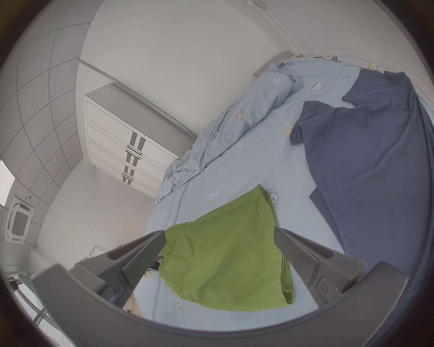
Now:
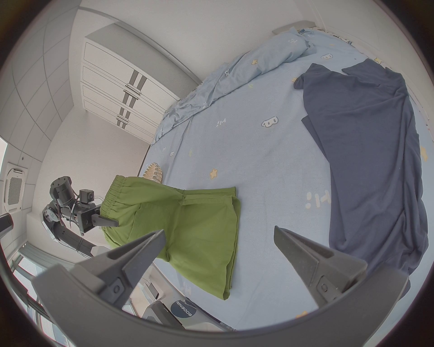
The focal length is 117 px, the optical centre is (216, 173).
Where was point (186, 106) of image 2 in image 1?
[181, 169]
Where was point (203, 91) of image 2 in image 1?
[196, 153]
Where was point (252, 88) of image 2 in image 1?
[242, 149]
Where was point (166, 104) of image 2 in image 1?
[166, 162]
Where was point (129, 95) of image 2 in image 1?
[132, 155]
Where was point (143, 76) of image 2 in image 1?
[142, 138]
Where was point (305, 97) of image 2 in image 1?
[308, 158]
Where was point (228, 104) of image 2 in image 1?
[219, 170]
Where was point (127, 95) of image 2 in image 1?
[130, 155]
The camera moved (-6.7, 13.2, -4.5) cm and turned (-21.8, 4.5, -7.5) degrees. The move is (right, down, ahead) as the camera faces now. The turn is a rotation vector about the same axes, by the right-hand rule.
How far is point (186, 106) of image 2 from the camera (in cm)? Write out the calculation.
Same point in image 1: (181, 169)
Lens distortion: too large to triangulate
Estimated depth: about 77.2 cm
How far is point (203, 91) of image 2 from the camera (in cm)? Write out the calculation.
Same point in image 1: (196, 153)
Lens distortion: too large to triangulate
Estimated depth: about 66.5 cm
